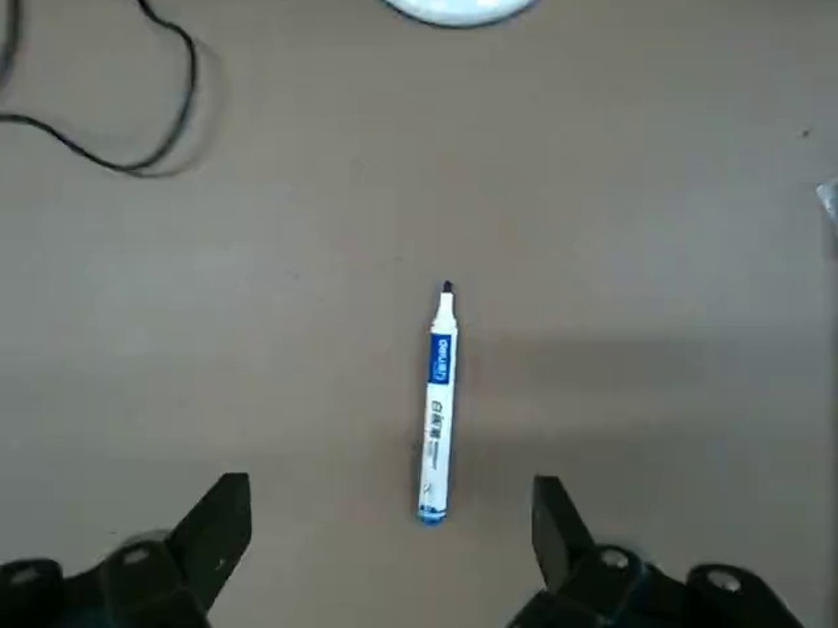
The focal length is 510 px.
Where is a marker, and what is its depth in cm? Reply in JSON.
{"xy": [443, 330], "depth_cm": 28.6}
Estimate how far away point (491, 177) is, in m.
0.296
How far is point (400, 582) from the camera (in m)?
0.294
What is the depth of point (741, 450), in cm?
29.5
